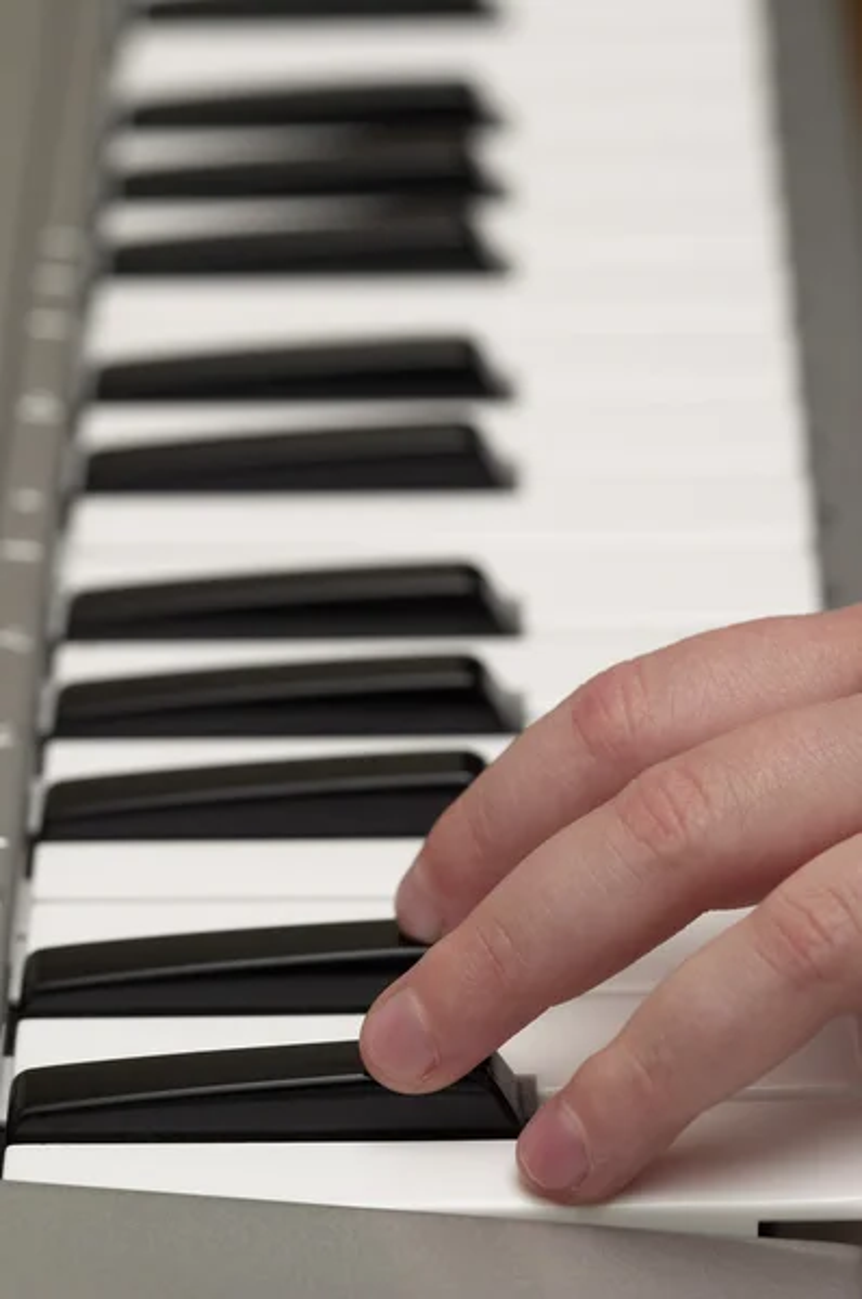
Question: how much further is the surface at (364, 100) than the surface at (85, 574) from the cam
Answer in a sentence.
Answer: The surface at (364, 100) sits deeper in the scene than the surface at (85, 574), by 13.3 cm.

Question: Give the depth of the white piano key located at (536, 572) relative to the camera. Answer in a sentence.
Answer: The distance from the camera to the white piano key located at (536, 572) comes out to 68.9 cm.

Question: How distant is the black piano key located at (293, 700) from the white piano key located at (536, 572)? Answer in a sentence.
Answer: In the real scene, the white piano key located at (536, 572) and the black piano key located at (293, 700) are separated by 6.0 cm, point to point.

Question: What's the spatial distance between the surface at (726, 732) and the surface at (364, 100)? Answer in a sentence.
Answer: The surface at (364, 100) lies at a distance from the surface at (726, 732) of about 27.8 cm.

